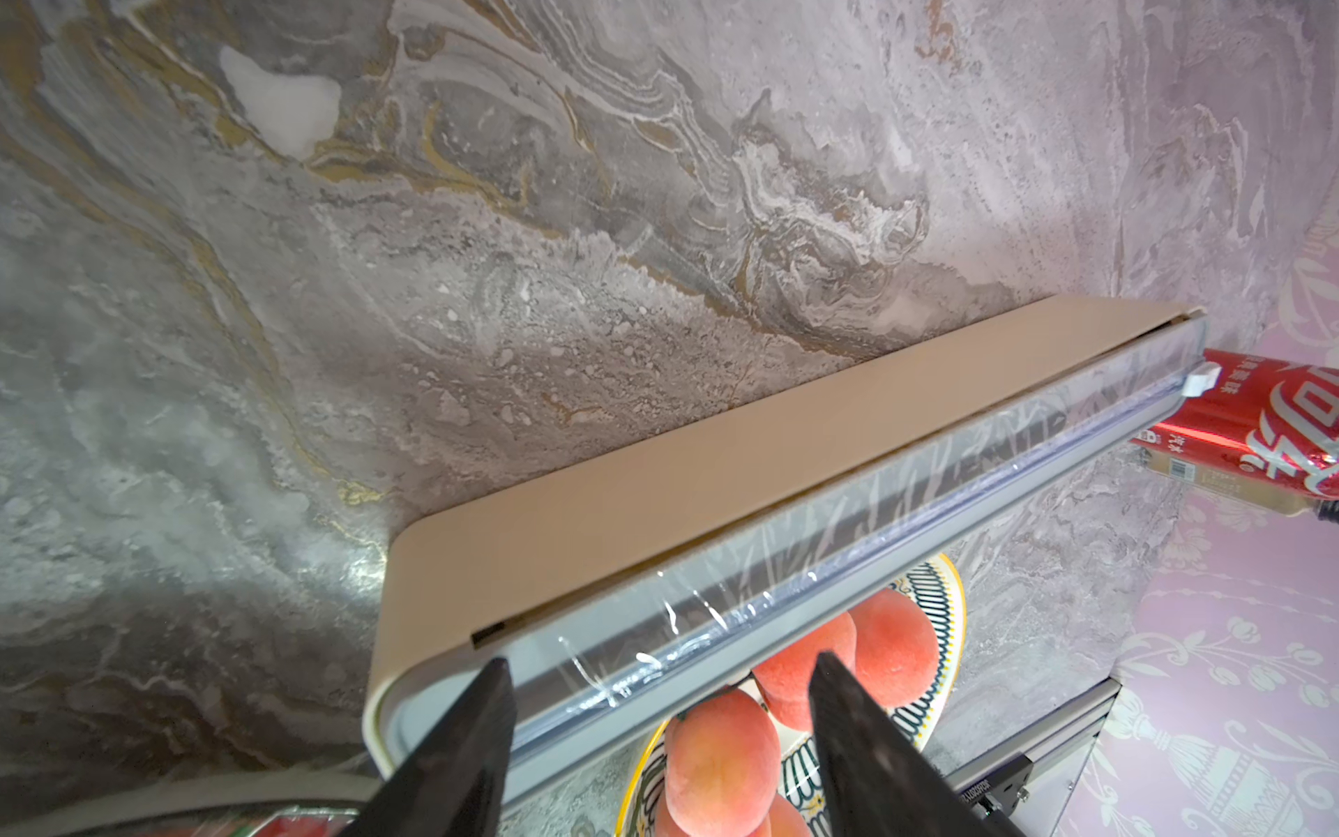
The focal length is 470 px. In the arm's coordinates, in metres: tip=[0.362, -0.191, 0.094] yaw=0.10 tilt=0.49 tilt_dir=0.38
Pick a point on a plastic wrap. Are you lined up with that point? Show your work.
Plastic wrap: at (699, 614)
Spot straight below the gripper: (629, 614)
Offset right in the image ≈ 0.018 m
Offset up in the image ≈ -0.007 m
Image right, in the arm's axes = (cos(yaw), sin(yaw)) = (cos(0.10), sin(0.10)) = (0.995, 0.100)
Image up, in the arm's axes = (-sin(yaw), cos(yaw)) = (-0.100, 0.995)
Move = offset right × image right + offset up × image up = 0.018 × (0.995, 0.100) + (-0.007) × (-0.100, 0.995) = (0.019, -0.005) m
Target = tip + move = (0.362, -0.191) + (0.019, -0.005) = (0.381, -0.196) m
Length of the move = √(0.019² + (-0.005)²) = 0.01965 m
Lined up (within 0.02 m)? 0.01965 < 0.02, so yes
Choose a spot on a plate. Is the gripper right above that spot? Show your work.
Plate: at (932, 582)
Spot straight below the gripper: (629, 614)
Offset right in the image ≈ 0.179 m
Offset up in the image ≈ -0.080 m (measured parallel to the ground, though from here the point appears above the landing spot)
Image right, in the arm's axes = (cos(yaw), sin(yaw)) = (cos(0.10), sin(0.10)) = (0.995, 0.100)
Image up, in the arm's axes = (-sin(yaw), cos(yaw)) = (-0.100, 0.995)
Move = offset right × image right + offset up × image up = 0.179 × (0.995, 0.100) + (-0.080) × (-0.100, 0.995) = (0.186, -0.062) m
Target = tip + move = (0.362, -0.191) + (0.186, -0.062) = (0.548, -0.253) m
Length of the move = √(0.186² + (-0.062)²) = 0.196 m
Lined up (within 0.02 m)? 0.196 ≥ 0.02, so no
